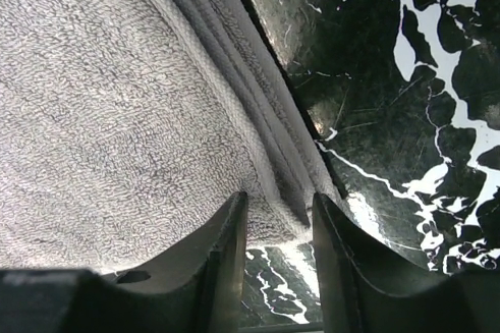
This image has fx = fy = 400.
1. from the fingertips, is the grey cloth at pixel (109, 125) under 4 cm away
1: No 2: Yes
1
